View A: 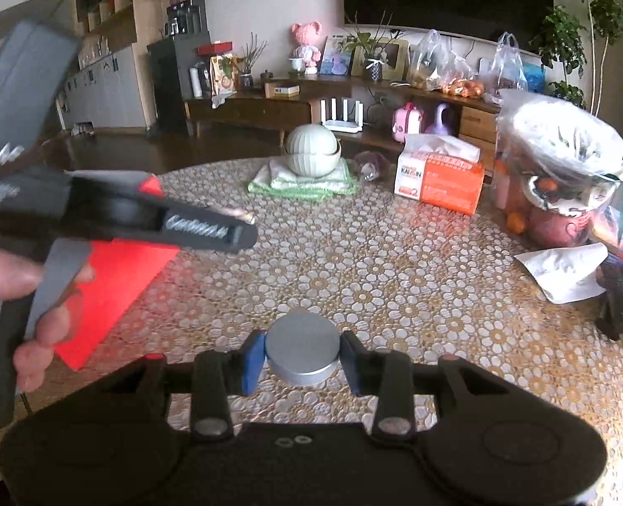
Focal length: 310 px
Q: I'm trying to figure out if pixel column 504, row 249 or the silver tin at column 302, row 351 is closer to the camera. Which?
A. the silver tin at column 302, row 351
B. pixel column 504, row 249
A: A. the silver tin at column 302, row 351
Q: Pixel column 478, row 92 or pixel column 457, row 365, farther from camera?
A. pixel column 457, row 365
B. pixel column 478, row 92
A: B. pixel column 478, row 92
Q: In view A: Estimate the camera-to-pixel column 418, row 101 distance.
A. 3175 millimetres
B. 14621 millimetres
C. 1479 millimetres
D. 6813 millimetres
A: C. 1479 millimetres
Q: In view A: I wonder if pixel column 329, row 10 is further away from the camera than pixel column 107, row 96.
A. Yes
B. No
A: B. No
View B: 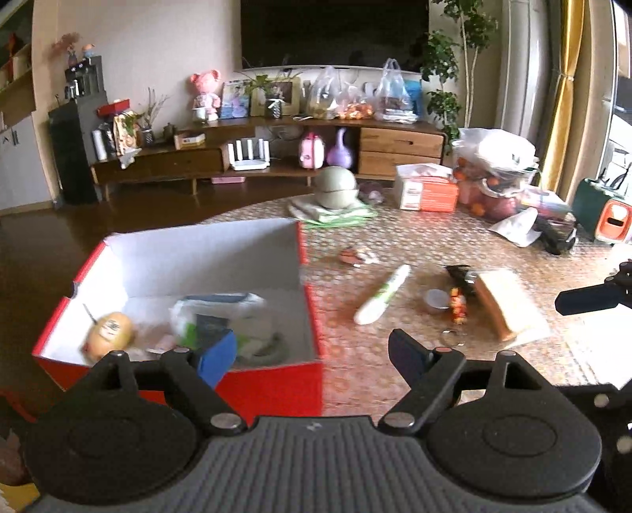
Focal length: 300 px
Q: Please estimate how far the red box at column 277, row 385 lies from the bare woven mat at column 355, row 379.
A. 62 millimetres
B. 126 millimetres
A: B. 126 millimetres
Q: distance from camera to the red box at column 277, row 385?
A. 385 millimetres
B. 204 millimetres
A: B. 204 millimetres
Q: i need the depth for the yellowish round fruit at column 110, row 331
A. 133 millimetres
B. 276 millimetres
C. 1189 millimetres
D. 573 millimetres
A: B. 276 millimetres
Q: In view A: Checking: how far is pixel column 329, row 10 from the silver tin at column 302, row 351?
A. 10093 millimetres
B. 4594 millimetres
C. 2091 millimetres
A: C. 2091 millimetres
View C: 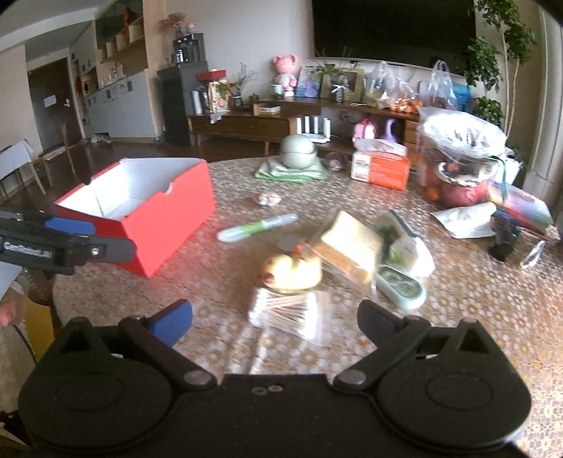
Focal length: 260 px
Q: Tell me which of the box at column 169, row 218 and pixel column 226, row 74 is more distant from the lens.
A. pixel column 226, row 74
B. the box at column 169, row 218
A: A. pixel column 226, row 74
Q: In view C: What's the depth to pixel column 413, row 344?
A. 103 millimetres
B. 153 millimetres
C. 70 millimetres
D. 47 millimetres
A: C. 70 millimetres
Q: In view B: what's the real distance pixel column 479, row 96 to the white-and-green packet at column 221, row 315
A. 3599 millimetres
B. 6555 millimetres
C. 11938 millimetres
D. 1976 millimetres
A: D. 1976 millimetres
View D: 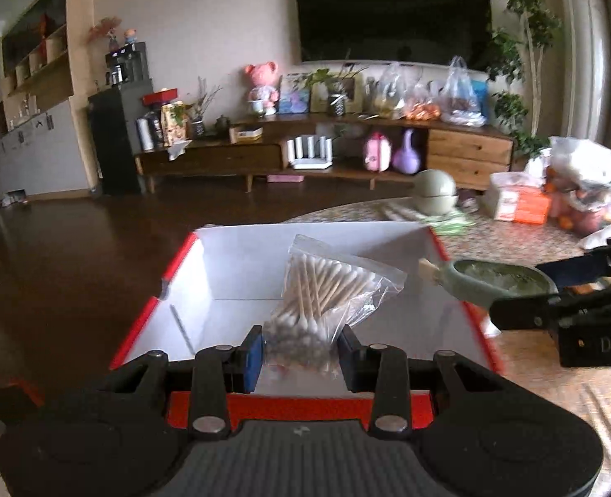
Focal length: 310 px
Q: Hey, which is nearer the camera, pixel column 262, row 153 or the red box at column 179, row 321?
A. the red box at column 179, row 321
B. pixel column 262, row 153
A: A. the red box at column 179, row 321
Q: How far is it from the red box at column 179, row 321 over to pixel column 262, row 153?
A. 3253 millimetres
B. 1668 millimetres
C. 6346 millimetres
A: B. 1668 millimetres
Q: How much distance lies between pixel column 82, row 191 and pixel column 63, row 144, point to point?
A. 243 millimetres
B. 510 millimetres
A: B. 510 millimetres
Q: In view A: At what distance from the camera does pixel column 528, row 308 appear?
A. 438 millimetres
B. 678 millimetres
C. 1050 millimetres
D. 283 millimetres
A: D. 283 millimetres
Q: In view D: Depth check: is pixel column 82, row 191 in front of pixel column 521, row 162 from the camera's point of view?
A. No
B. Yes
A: A. No
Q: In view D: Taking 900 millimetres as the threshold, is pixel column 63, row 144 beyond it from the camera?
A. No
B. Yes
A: B. Yes
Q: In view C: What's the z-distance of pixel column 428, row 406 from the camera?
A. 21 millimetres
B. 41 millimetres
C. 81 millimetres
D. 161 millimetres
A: B. 41 millimetres
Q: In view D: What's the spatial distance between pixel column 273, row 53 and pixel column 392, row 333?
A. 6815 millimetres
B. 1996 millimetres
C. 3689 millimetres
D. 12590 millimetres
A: B. 1996 millimetres
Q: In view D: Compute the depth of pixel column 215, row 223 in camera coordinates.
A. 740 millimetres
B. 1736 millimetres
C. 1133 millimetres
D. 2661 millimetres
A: B. 1736 millimetres
